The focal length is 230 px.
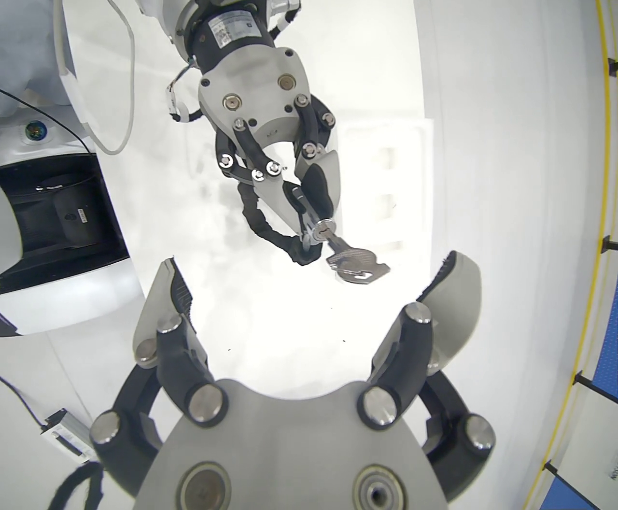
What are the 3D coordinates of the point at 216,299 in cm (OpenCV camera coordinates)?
(-15.9, 10.2, 43.9)

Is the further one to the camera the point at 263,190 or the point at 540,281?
the point at 540,281

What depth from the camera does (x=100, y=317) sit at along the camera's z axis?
3.098ft

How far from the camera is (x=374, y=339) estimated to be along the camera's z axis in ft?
1.798

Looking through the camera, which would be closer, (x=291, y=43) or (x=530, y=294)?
(x=291, y=43)

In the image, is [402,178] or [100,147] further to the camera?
[402,178]

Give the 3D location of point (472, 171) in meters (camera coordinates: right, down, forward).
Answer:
(1.017, -0.433, 1.286)

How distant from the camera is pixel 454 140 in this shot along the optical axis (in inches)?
48.32

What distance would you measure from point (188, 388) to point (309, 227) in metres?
0.116

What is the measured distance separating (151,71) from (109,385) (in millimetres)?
1307

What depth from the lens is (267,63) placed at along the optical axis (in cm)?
15.2

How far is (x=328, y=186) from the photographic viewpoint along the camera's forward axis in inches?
6.19

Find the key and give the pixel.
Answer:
[357, 265]

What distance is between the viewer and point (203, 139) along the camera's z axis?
378 millimetres

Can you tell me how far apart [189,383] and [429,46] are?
5.475 ft

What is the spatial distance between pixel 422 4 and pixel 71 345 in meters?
2.352

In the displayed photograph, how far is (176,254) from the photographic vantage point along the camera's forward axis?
0.405 m

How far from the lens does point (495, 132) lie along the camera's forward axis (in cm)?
128.3
